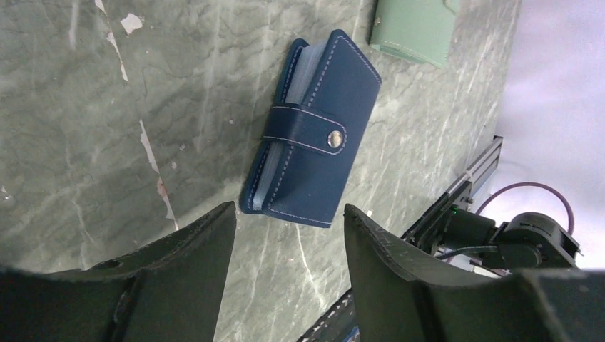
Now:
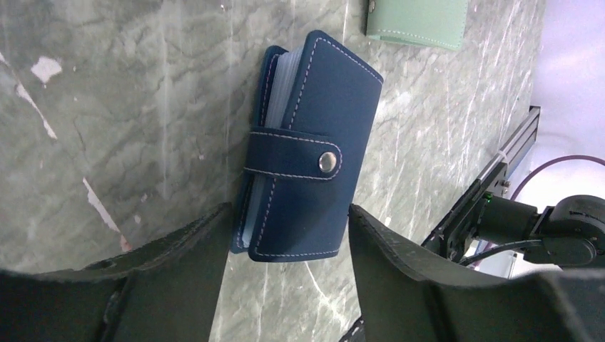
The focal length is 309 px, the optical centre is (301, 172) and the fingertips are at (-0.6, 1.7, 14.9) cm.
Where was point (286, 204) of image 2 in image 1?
[298, 170]
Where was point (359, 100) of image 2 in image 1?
[362, 94]
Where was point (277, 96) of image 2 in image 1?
[299, 80]
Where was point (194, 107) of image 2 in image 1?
[232, 77]
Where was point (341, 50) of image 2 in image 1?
[355, 50]
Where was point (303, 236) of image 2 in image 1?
[306, 201]
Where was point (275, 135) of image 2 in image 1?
[296, 109]
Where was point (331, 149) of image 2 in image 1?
[338, 129]
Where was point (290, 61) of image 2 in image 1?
[313, 52]
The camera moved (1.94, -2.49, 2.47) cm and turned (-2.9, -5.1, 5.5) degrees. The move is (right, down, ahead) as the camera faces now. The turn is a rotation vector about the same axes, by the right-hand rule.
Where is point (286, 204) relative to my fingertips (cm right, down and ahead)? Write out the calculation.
In image 1: (298, 170)
Lens distortion: small
With the camera's turn undone = (298, 170) rotated by (2.9, 5.1, -5.5) degrees = (325, 153)
Disparity in y = 153 - 204 = -51 px
Pixels from centre = 153 - 172 = -19 px
Depth = (focal length * move down - pixels from centre * move ahead) / disparity = (309 * (-2.49) - (-19) * 2.47) / (-51) = (-769.41 - (-46.93)) / (-51) = -722.48 / (-51) = 14.2 cm
Right of the camera = (x - centre x) * depth / focal length = (286 - 301) * 14.2 / 309 = -0.7 cm
Down from the camera = (y - centre y) * depth / focal length = (204 - 172) * 14.2 / 309 = 1.5 cm
Offset = (right, down, depth) - fingertips = (-0.7, 1.5, 14.2) - (-0.6, 1.7, 14.9) = (-0.1, -0.2, -0.7) cm
Would closing now pinch that exact spot? yes
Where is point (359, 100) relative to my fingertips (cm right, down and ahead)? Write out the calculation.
In image 1: (362, 94)
Lens distortion: small
With the camera's turn undone = (362, 94) rotated by (2.9, 5.1, -5.5) degrees = (383, 68)
Disparity in y = 68 - 100 = -32 px
Pixels from centre = 68 - 172 = -104 px
Depth = (focal length * move down - pixels from centre * move ahead) / disparity = (309 * (-2.49) - (-104) * 2.47) / (-32) = (-769.41 - (-256.88)) / (-32) = -512.53 / (-32) = 16.0 cm
Right of the camera = (x - centre x) * depth / focal length = (359 - 301) * 16.0 / 309 = 3.0 cm
Down from the camera = (y - centre y) * depth / focal length = (100 - 172) * 16.0 / 309 = -3.7 cm
Offset = (right, down, depth) - fingertips = (3.0, -3.7, 16.0) - (-0.6, 1.7, 14.9) = (3.6, -5.4, 1.1) cm
Would closing now pinch that exact spot? no
